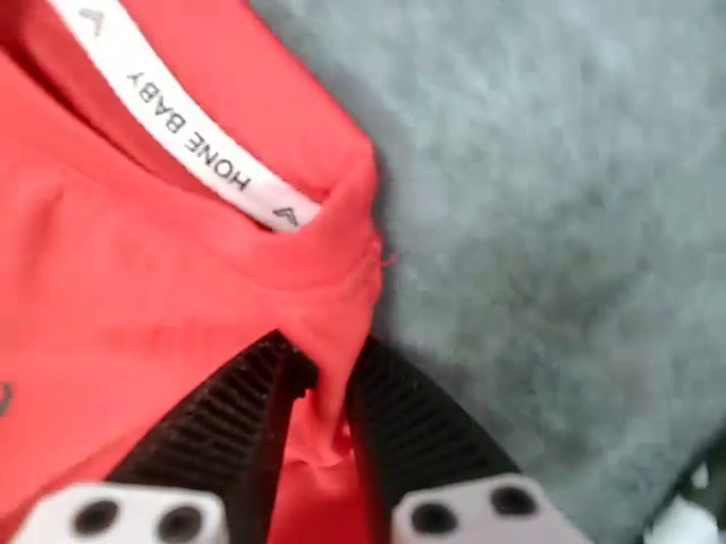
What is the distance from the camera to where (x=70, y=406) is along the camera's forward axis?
13.0 centimetres

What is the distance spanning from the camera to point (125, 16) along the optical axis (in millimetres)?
88

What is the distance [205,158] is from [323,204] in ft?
0.078

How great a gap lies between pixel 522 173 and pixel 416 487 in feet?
0.199

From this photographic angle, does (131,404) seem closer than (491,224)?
No

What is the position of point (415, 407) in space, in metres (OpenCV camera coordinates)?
(0.011, 0.027, 0.099)

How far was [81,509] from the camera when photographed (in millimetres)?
71

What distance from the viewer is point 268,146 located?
3.78 inches

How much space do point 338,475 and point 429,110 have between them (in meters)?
0.093

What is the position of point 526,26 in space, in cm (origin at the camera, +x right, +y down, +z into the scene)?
(2.9, -4.1, 8.8)

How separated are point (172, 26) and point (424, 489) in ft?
0.284

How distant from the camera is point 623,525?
0.145 metres

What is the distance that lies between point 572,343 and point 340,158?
0.068 m

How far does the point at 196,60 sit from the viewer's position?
0.296ft

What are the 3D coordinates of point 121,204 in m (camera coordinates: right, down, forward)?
(-0.049, -0.013, 0.108)

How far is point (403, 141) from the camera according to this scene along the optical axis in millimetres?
98

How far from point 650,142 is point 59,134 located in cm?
11.1

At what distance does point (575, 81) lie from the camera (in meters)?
0.092

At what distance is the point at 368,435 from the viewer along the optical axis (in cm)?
9.4

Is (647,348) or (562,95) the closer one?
(562,95)
